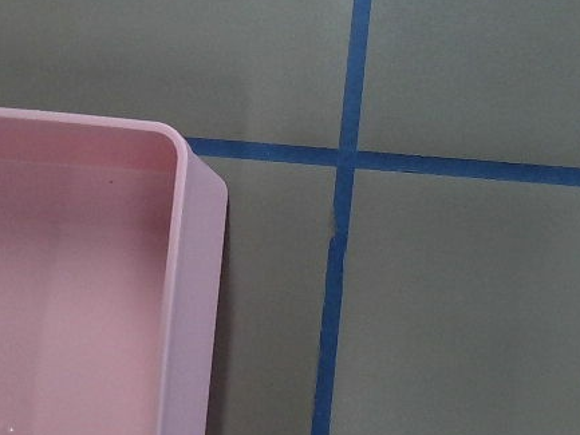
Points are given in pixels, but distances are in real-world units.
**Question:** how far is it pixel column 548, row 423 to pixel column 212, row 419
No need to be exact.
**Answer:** around 0.19 m

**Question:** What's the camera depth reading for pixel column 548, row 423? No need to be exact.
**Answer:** around 0.33 m

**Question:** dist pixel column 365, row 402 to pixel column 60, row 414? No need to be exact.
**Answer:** around 0.17 m

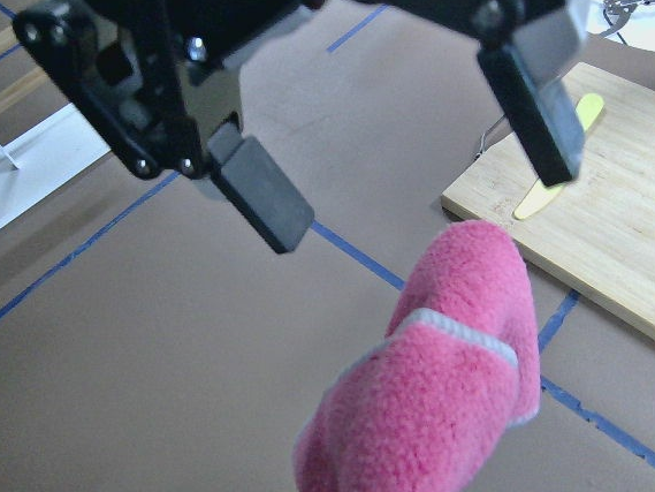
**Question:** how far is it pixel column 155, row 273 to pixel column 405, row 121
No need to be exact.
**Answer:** around 0.31 m

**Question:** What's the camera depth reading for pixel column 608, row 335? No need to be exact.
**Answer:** around 0.42 m

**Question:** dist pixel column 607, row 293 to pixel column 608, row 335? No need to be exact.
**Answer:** around 0.03 m

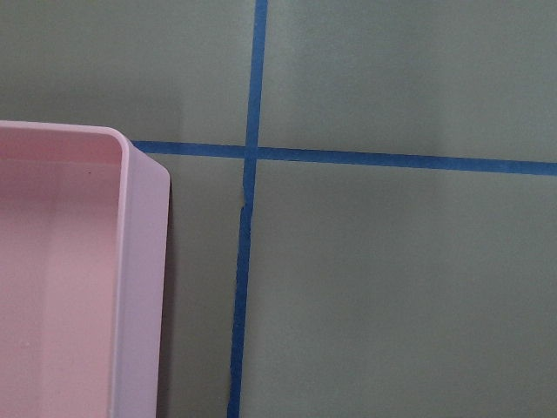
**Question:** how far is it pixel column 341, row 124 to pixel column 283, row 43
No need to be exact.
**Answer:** around 0.08 m

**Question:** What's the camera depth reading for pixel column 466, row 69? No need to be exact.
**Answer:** around 0.33 m

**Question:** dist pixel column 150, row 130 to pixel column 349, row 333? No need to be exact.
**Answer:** around 0.24 m

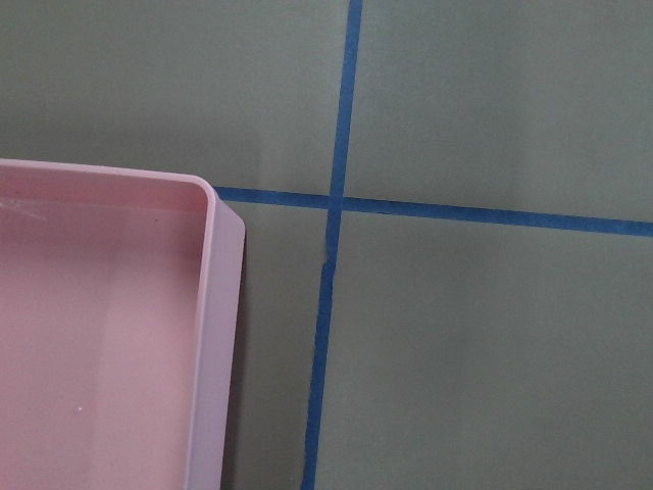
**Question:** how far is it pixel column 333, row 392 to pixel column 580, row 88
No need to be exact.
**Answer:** around 0.29 m

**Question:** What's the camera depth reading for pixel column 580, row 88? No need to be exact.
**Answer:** around 0.35 m

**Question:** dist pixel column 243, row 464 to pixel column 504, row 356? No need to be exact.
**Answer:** around 0.21 m

